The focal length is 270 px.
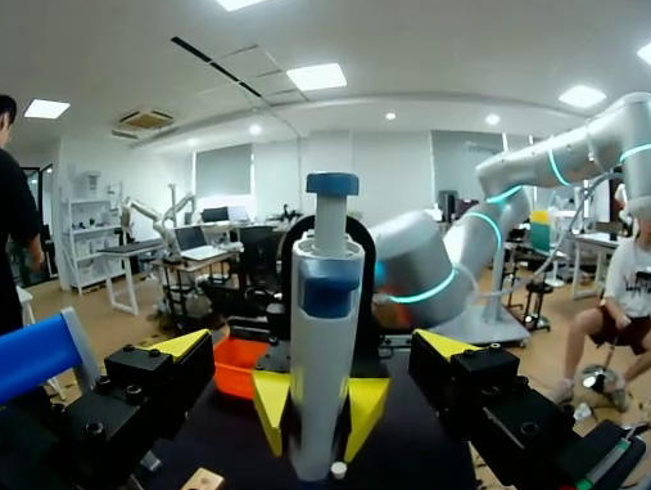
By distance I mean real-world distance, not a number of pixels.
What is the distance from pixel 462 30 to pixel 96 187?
5449mm

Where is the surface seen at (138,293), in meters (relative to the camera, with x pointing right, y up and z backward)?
(-2.637, -0.726, -3.162)

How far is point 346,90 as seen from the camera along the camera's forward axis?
321.5cm

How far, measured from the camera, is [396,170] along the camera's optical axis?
16.274ft

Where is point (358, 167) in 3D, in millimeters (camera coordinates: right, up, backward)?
(652, 1472, -5072)

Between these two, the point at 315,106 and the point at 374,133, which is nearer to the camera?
the point at 315,106

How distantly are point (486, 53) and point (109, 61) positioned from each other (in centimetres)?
361.1

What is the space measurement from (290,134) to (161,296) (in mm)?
3846

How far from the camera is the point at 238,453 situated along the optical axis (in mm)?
334

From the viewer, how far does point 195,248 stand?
7.342 ft

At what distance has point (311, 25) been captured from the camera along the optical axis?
66.36 inches

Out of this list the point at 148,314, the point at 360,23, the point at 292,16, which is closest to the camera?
the point at 292,16

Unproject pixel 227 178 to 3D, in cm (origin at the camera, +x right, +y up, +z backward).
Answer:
(-216.1, 148.0, -566.5)

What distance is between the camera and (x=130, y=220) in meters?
2.36

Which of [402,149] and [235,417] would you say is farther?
[402,149]

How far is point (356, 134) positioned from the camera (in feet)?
16.33

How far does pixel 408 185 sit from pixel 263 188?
2.95m

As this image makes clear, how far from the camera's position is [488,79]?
94.70 inches

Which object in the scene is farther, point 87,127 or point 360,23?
point 87,127

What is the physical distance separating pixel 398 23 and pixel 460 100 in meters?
1.90

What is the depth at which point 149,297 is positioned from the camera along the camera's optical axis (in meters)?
3.08

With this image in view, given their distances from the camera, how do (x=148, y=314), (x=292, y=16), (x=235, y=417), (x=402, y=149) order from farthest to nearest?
(x=402, y=149) → (x=148, y=314) → (x=292, y=16) → (x=235, y=417)

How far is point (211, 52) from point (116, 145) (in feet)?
11.25
